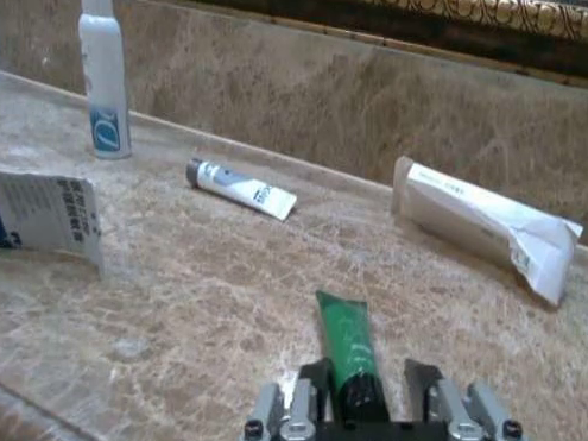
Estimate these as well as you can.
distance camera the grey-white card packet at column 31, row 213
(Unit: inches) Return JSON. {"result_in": 10.6}
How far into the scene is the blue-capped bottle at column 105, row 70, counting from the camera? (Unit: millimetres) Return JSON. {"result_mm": 407}
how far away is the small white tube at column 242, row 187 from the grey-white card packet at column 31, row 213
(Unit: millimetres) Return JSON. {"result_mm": 169}
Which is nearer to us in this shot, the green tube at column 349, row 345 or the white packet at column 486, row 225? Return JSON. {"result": "green tube"}
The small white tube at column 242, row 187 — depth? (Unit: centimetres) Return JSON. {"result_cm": 39.0}
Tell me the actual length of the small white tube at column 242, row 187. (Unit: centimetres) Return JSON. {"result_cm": 11.6}
